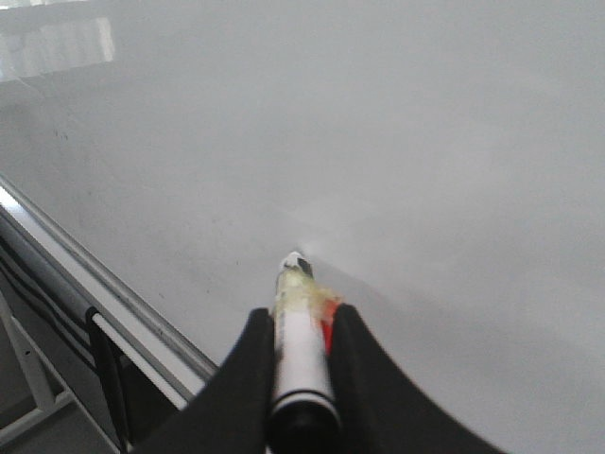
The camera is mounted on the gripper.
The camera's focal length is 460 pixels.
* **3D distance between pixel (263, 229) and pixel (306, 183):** 4.5cm
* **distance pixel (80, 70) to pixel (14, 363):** 103.8cm
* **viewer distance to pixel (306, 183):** 20.2cm
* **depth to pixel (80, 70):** 30.6cm
